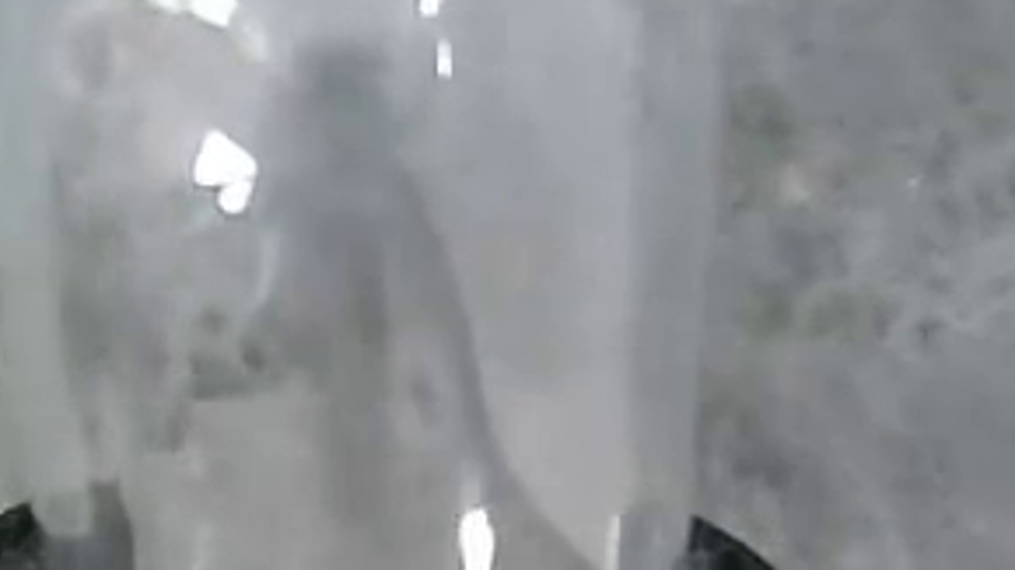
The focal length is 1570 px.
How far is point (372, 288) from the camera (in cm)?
11.8
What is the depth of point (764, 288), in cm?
12.5
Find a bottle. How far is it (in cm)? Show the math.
Position in the image: (351, 99)
Edges: (5, 290), (701, 290)
Apparent span = 701 - 5 = 696 px
True span ~ 5.4 cm
Distance = focal length * true span / apparent span = 1570 * 5.4 / 696 = 12.2 cm
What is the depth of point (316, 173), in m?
0.114
